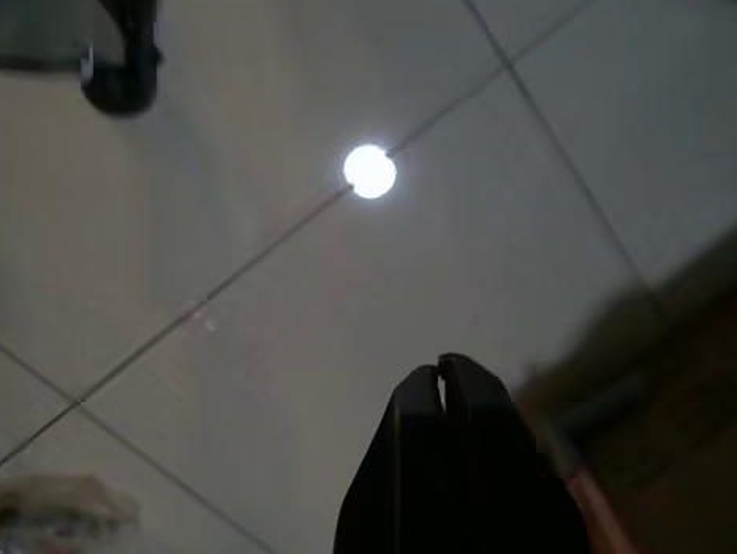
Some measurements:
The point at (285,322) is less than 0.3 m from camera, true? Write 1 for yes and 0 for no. 0
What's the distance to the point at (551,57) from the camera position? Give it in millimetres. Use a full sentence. The estimated depth of the point at (551,57) from the camera is 590 mm.
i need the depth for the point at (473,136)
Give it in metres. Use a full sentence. The depth of the point at (473,136) is 0.608 m.
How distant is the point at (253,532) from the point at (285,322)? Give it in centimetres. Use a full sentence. Measured point to point, the point at (285,322) and the point at (253,532) are 27.7 cm apart.
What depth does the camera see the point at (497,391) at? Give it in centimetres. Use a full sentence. The point at (497,391) has a depth from the camera of 9.4 cm.
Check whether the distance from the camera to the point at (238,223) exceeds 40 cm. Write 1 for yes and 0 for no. 1
